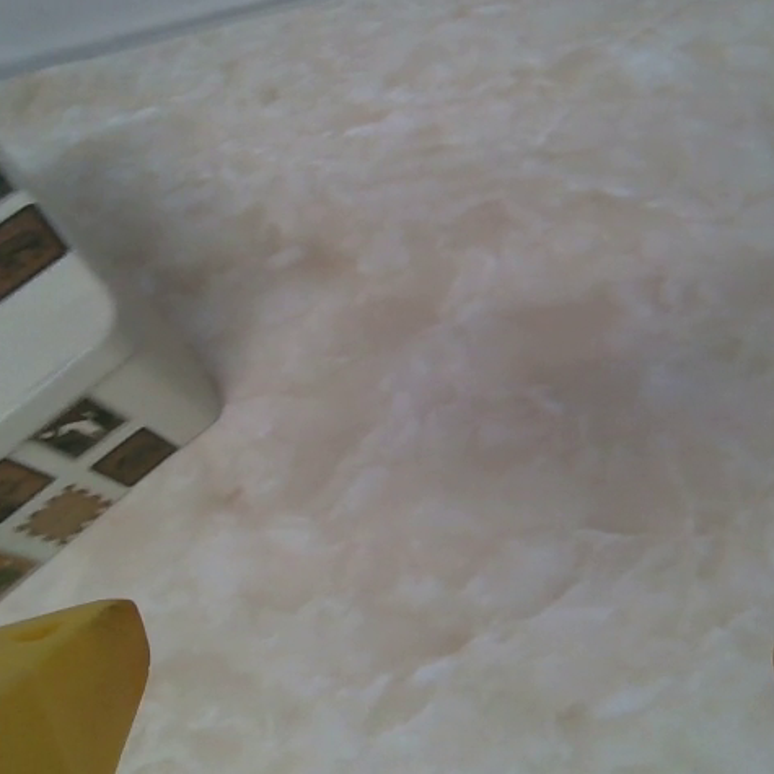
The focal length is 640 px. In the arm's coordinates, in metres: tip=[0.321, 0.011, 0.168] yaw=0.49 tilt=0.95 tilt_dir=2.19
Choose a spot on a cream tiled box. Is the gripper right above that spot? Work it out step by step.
Cream tiled box: at (69, 391)
Spot straight below the gripper: (537, 687)
Error right in the picture ≈ -0.159 m
Error up in the picture ≈ 0.096 m
Picture right, in the arm's axes = (cos(yaw), sin(yaw)) = (cos(0.49), sin(0.49)) = (0.882, 0.471)
Picture up, in the arm's axes = (-sin(yaw), cos(yaw)) = (-0.471, 0.882)
Move = error right × picture right + error up × picture up = -0.159 × (0.882, 0.471) + 0.096 × (-0.471, 0.882) = (-0.185, 0.010) m
Target = tip + move = (0.321, 0.011) + (-0.185, 0.010) = (0.136, 0.021) m
Distance to move = √((-0.185)² + 0.010²) = 0.185 m
Lined up (within 0.02 m)? 0.185 ≥ 0.02, so no
